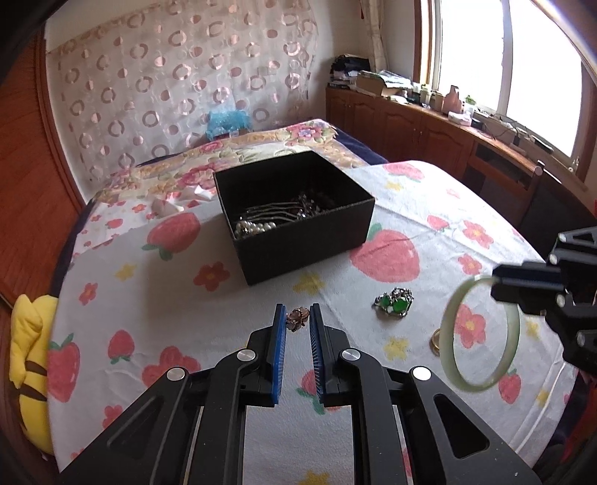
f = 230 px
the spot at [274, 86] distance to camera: 63 inches.
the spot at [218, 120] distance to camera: 64 inches.
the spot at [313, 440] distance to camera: 4 inches.
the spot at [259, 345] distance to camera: 3 inches.
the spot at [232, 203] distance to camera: 10 inches.
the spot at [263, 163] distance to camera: 10 inches.
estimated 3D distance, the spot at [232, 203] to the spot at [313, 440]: 10 inches.
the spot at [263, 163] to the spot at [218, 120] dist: 72 inches.
